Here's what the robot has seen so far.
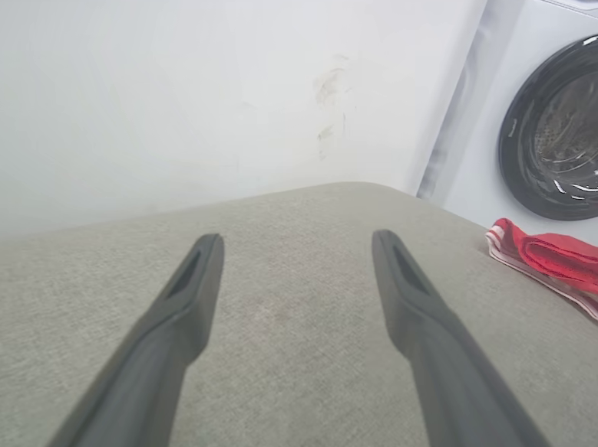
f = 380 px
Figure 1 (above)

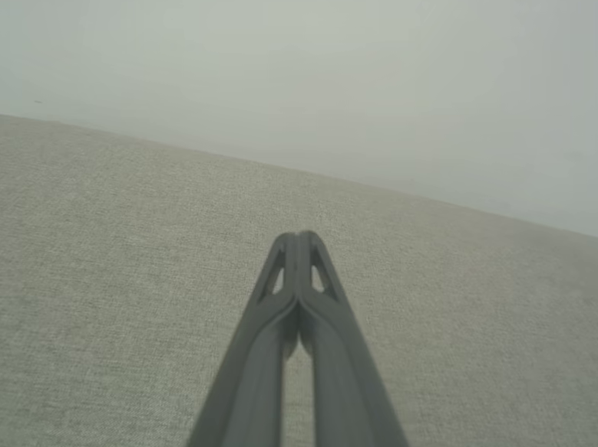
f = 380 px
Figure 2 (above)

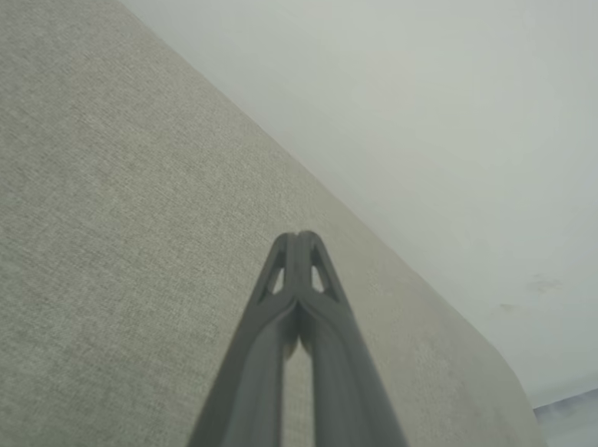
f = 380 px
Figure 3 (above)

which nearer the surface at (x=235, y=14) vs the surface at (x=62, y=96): surface at (x=62, y=96)
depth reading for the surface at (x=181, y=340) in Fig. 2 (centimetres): 21.7
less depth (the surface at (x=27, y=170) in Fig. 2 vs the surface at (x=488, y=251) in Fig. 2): surface at (x=27, y=170) in Fig. 2
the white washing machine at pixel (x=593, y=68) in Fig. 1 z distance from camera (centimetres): 99.1
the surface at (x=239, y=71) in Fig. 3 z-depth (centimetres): 57.9
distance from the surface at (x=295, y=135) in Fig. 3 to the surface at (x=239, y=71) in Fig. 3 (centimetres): 13.2
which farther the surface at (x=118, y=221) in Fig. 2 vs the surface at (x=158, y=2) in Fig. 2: surface at (x=158, y=2) in Fig. 2
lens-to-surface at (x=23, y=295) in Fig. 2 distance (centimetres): 21.8
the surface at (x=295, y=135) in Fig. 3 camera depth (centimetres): 63.1
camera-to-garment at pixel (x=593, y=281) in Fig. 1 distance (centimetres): 32.5
